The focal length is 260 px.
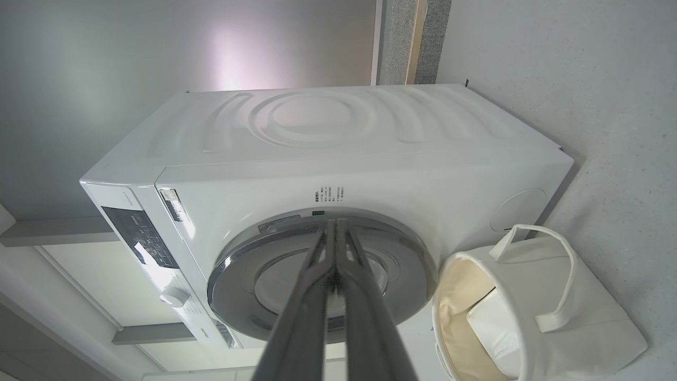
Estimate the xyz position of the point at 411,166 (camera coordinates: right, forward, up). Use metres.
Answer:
(0.123, 0.425, 0.038)

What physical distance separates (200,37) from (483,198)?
1232mm

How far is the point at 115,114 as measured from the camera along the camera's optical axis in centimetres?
118.4

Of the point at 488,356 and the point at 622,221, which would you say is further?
the point at 488,356

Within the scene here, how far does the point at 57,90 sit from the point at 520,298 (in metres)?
1.781

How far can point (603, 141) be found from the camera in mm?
426

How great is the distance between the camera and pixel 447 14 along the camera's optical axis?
2.818ft

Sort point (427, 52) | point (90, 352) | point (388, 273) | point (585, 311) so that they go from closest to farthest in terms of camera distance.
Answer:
point (585, 311) → point (388, 273) → point (427, 52) → point (90, 352)

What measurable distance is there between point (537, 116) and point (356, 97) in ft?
1.358

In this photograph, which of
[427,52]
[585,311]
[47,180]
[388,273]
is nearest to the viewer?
[585,311]

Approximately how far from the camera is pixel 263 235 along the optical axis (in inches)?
16.71

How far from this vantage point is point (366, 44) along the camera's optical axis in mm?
1183

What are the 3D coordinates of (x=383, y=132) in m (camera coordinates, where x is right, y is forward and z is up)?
(0.093, 0.518, 0.114)

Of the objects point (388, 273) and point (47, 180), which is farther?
point (47, 180)

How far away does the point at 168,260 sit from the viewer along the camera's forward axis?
0.505 m

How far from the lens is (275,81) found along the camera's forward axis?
3.979ft

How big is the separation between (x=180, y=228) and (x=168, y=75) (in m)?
1.020

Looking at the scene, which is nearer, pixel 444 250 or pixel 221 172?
pixel 221 172

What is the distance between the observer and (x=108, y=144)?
124.9cm

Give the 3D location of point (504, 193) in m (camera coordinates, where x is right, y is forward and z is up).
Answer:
(0.309, 0.473, -0.006)

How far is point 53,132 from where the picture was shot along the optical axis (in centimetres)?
118.0

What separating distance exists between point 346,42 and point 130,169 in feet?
3.442

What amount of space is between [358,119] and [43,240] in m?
1.844
